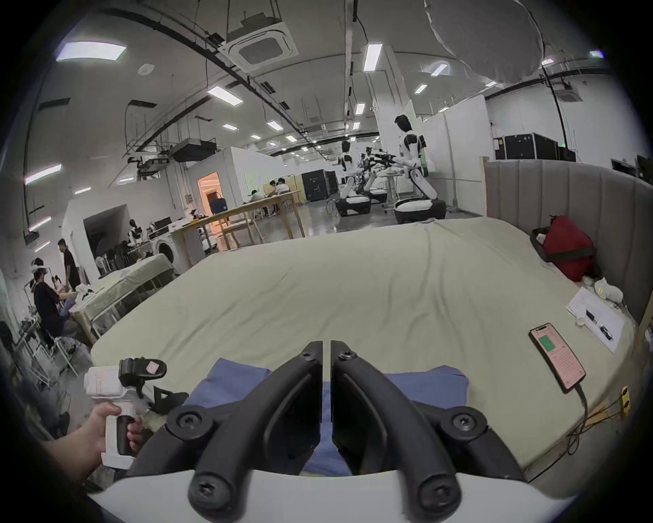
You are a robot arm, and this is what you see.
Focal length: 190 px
<question>Work out how far the spot at pixel (x=168, y=218) is from the camera's viewpoint. I need it in meters. No need to be exact. Format: JSON</question>
<answer>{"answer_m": 5.5}</answer>
<question>I want to know how far the spot at pixel (x=222, y=313) is from the camera. I need it in meters. No need to be exact. Format: JSON</question>
<answer>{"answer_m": 0.5}</answer>
<question>Let me check the distance from the spot at pixel (x=222, y=313) to the spot at pixel (x=212, y=183). I need it in meters. No need to be exact. Format: JSON</question>
<answer>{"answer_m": 7.9}</answer>
